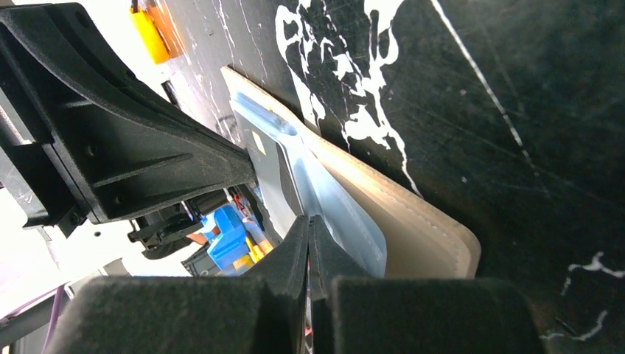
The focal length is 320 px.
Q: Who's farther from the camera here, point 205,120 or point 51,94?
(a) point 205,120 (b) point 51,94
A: a
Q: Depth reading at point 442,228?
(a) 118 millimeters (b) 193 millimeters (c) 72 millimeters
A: c
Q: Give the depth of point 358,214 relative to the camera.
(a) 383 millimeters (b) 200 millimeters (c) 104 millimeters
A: c
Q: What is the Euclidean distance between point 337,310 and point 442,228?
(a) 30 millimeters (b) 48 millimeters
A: b
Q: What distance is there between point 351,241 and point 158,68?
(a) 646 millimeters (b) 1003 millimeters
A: a
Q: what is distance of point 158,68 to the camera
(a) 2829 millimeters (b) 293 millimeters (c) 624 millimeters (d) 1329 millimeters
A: c
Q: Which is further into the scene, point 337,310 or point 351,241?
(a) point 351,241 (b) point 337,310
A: a
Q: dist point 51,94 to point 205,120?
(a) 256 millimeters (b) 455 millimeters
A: a
